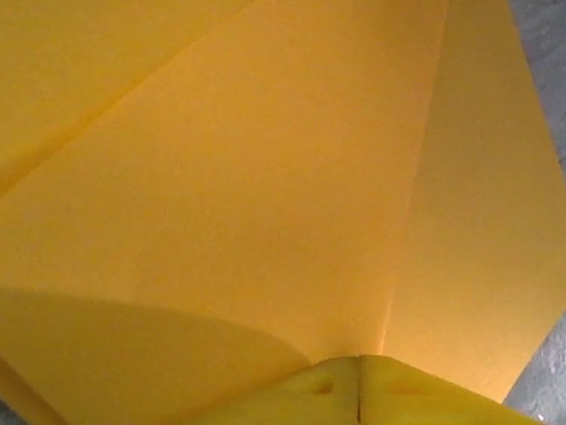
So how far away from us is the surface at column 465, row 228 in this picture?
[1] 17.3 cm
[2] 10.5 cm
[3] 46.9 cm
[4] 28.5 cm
[2]
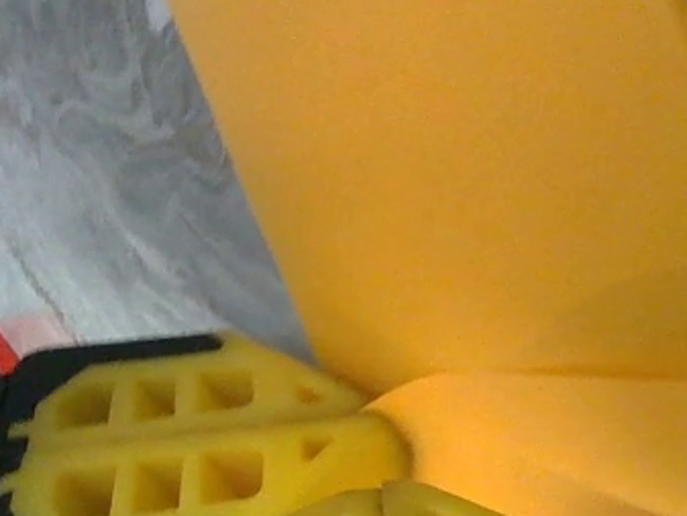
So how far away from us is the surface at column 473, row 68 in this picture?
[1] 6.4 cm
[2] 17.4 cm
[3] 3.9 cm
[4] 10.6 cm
[4]
